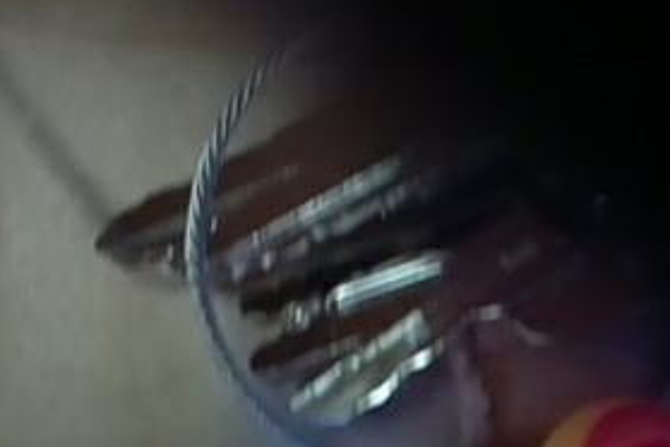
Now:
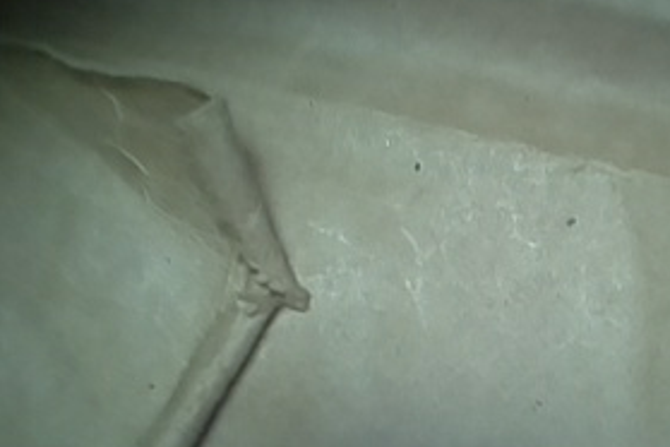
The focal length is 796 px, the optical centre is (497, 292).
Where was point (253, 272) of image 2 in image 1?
out of view
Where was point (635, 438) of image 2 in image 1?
[19, 400]
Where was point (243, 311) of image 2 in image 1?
out of view
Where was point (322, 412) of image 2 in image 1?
out of view
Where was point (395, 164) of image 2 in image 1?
out of view
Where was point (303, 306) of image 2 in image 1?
out of view
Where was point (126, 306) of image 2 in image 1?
out of view
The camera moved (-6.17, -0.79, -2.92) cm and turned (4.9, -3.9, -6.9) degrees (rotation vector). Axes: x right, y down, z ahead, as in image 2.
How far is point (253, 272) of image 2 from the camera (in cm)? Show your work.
Same point in image 1: out of view, so can't triangulate
Estimated depth ~ 10.5 cm
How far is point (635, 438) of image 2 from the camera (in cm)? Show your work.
Same point in image 1: (19, 400)
Lens distortion: too large to triangulate
Estimated depth ~ 10.7 cm
